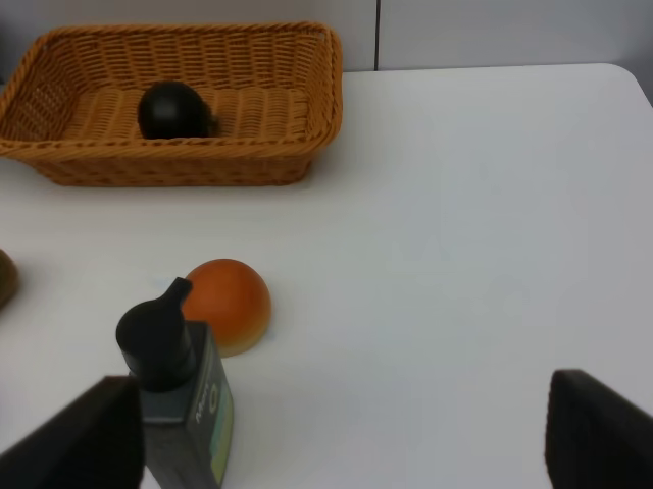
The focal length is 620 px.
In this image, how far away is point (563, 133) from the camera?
59.4 centimetres

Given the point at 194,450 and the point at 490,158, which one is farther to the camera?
the point at 490,158

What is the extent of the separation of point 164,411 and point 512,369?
243 millimetres

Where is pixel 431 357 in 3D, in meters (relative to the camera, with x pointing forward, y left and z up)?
(0.432, -0.071, -0.078)

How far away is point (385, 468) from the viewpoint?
14.97 inches

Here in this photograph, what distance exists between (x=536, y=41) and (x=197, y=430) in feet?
1.801

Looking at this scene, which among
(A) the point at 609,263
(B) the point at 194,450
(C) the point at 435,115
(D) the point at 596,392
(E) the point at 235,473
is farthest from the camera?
(C) the point at 435,115

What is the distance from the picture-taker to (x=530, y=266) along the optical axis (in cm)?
48.5

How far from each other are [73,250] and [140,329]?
0.257m

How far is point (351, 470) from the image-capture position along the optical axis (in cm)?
38.0

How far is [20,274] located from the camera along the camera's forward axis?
0.483 metres

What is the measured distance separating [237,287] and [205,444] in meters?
0.117

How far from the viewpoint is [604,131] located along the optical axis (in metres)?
0.595

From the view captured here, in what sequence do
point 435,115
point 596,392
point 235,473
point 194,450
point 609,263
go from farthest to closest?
point 435,115 → point 609,263 → point 235,473 → point 194,450 → point 596,392

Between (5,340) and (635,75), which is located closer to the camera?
(5,340)

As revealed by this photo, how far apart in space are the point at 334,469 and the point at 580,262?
253mm

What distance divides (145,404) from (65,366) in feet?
0.557

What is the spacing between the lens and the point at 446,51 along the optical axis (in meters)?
0.669

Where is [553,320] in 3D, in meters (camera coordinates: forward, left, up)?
(0.452, -0.162, -0.054)

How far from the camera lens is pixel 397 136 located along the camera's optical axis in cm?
59.6

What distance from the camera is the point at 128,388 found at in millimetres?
106

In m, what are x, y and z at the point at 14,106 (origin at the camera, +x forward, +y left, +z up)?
(0.541, 0.271, 0.120)

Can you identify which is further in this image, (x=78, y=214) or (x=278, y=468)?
(x=78, y=214)
